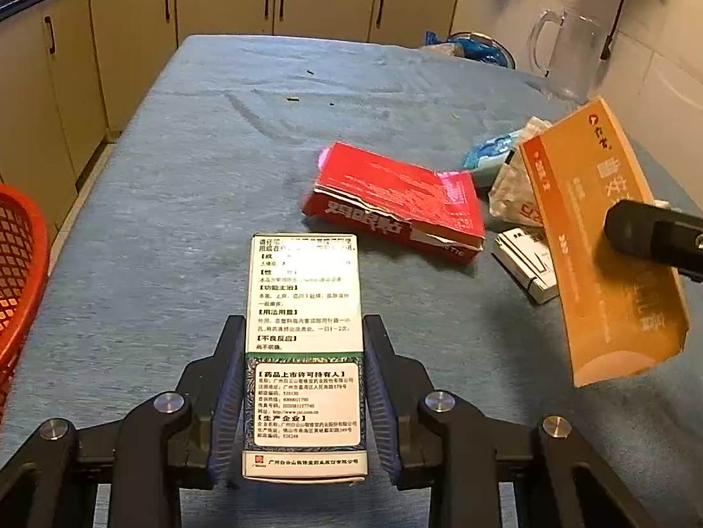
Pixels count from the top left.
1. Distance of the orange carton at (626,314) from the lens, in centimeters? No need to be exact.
It's 11 cm away.
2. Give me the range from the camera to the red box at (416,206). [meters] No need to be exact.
Roughly 0.22 m from the viewpoint.
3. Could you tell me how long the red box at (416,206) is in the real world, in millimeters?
Around 103 mm long.
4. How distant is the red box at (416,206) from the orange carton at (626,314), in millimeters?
Roughly 136 mm.
